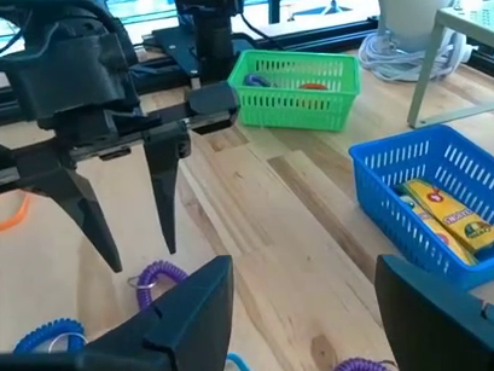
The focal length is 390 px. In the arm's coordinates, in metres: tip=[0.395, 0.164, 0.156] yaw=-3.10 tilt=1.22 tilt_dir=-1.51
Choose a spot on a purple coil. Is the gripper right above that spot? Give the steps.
Purple coil: pixel (356, 365)
Where the gripper would land: below the picture
Gap right in the picture: about 0.032 m
Gap up in the picture: about 0.051 m
Picture right, in the arm's axes = (cos(yaw), sin(yaw)) = (cos(-3.10), sin(-3.10)) = (-0.999, -0.042)
Picture up, in the arm's axes = (-sin(yaw), cos(yaw)) = (0.042, -0.999)
Move = gap right * picture right + gap up * picture up = 0.032 * (-0.999, -0.042) + 0.051 * (0.042, -0.999) = (-0.030, -0.052) m
Target = tip + move = (0.395, 0.164) + (-0.030, -0.052) = (0.365, 0.112) m
Distance to move = sqrt((-0.030)^2 + (-0.052)^2) = 0.060 m
Lined up (within 0.02 m)? 0.060 >= 0.02, so no
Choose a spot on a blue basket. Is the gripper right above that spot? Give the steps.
Blue basket: pixel (429, 154)
Where the gripper would land: below the picture
Gap right in the picture: about 0.134 m
Gap up in the picture: about 0.254 m
Picture right, in the arm's axes = (cos(yaw), sin(yaw)) = (cos(-3.10), sin(-3.10)) = (-0.999, -0.042)
Picture up, in the arm's axes = (-sin(yaw), cos(yaw)) = (0.042, -0.999)
Move = gap right * picture right + gap up * picture up = 0.134 * (-0.999, -0.042) + 0.254 * (0.042, -0.999) = (-0.123, -0.259) m
Target = tip + move = (0.395, 0.164) + (-0.123, -0.259) = (0.272, -0.095) m
Distance to move = sqrt((-0.123)^2 + (-0.259)^2) = 0.287 m
Lined up (within 0.02 m)? 0.287 >= 0.02, so no
